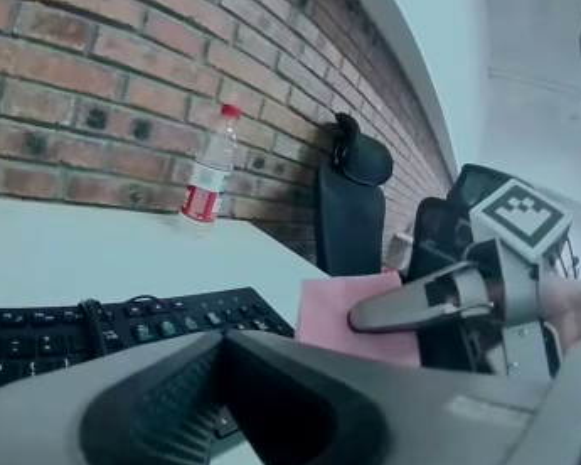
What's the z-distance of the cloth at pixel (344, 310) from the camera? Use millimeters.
224 millimeters
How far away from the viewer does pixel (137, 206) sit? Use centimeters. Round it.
41 centimeters
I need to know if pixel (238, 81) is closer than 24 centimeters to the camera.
no
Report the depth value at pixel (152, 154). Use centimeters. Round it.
39 centimeters
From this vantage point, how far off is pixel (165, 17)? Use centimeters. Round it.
30 centimeters
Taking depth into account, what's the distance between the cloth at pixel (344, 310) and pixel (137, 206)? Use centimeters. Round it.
39 centimeters
